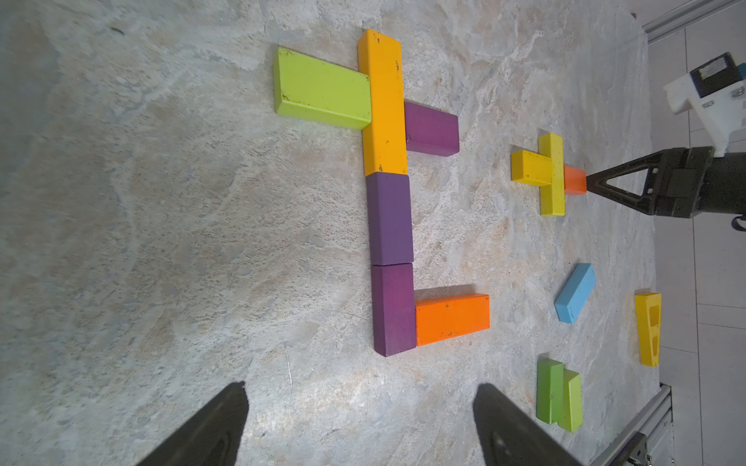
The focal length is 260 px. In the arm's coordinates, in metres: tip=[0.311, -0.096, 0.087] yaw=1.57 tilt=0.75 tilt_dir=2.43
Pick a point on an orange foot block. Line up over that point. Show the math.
Orange foot block: pixel (454, 316)
Where the gripper would land: (299, 342)
Gap right in the image ~ 0.121 m
Gap up in the image ~ 0.005 m
Image right, in the arm's axes = (cos(yaw), sin(yaw)) = (cos(1.57), sin(1.57)) = (0.001, 1.000)
Image up, in the arm's axes = (-sin(yaw), cos(yaw)) = (-1.000, 0.001)
Move = gap right * image right + gap up * image up = 0.121 * (0.001, 1.000) + 0.005 * (-1.000, 0.001) = (-0.005, 0.121) m
Target = tip + move = (0.311, -0.096) + (-0.005, 0.121) = (0.306, 0.025) m
Length of the move = sqrt((-0.005)**2 + 0.121**2) = 0.121 m
Lined up to begin with (within 0.02 m)? 0.121 >= 0.02, so no
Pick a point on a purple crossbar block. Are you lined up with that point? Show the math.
Purple crossbar block: pixel (389, 204)
Where the gripper would land: (299, 342)
Gap right in the image ~ 0.056 m
Gap up in the image ~ 0.082 m
Image right, in the arm's axes = (cos(yaw), sin(yaw)) = (cos(1.57), sin(1.57)) = (0.001, 1.000)
Image up, in the arm's axes = (-sin(yaw), cos(yaw)) = (-1.000, 0.001)
Move = gap right * image right + gap up * image up = 0.056 * (0.001, 1.000) + 0.082 * (-1.000, 0.001) = (-0.082, 0.056) m
Target = tip + move = (0.311, -0.096) + (-0.082, 0.056) = (0.229, -0.040) m
Length of the move = sqrt((-0.082)**2 + 0.056**2) = 0.099 m
Lined up (within 0.02 m)? 0.099 >= 0.02, so no
